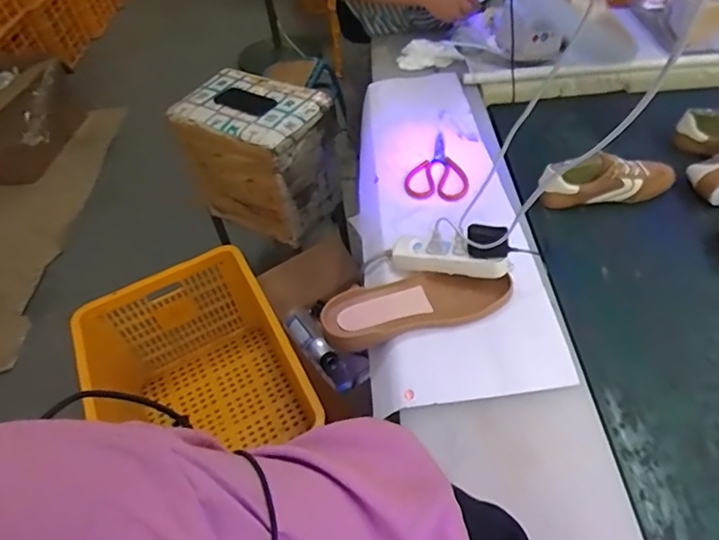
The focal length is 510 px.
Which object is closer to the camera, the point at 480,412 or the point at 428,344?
the point at 480,412

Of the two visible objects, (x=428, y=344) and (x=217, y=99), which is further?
(x=217, y=99)

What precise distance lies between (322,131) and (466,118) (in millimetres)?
444

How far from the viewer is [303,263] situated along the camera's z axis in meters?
1.51

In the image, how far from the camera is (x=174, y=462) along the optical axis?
18.5cm

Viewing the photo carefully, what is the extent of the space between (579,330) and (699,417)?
18.0 cm

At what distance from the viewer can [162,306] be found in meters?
1.50

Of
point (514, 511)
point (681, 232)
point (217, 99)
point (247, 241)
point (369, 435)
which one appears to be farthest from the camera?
point (247, 241)

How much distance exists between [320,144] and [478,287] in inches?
30.05

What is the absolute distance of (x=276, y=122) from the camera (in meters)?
1.25

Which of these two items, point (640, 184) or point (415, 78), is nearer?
point (640, 184)

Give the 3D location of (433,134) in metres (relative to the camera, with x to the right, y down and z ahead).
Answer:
(0.149, -0.272, 0.995)

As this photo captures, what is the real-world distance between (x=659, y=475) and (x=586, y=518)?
0.483ft

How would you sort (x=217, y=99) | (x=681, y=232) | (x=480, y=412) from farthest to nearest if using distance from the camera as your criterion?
(x=217, y=99), (x=681, y=232), (x=480, y=412)

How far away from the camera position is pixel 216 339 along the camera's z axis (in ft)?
5.58

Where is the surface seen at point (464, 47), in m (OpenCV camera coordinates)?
(0.247, -0.525, 1.143)

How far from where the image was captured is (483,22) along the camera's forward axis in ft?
4.02

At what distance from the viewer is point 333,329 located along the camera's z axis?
2.346ft

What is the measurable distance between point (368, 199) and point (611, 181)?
433mm

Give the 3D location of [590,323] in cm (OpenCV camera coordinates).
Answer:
(34.6, 7.9, 75.2)

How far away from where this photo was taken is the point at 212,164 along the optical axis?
1393 mm

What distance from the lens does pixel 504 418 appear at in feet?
2.06

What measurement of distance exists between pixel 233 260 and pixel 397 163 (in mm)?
719
